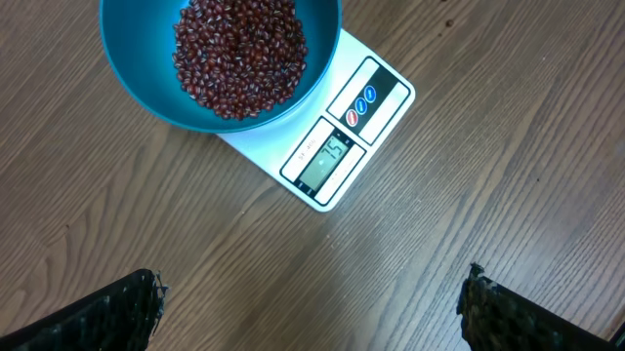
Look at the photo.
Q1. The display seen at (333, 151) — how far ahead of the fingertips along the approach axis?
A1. 0.209 meters

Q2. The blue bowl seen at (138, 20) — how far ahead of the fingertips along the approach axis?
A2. 0.206 meters

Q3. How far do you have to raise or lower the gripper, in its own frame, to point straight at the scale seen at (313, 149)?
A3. 0.037 meters down

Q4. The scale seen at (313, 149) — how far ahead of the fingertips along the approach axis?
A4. 0.208 meters

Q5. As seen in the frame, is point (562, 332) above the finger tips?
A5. no

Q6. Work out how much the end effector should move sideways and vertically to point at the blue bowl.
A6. 0.139 meters to the left, 0.073 meters up

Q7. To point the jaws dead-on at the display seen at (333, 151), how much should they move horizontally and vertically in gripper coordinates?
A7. 0.019 meters to the right, 0.039 meters down

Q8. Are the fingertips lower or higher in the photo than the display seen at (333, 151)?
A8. lower

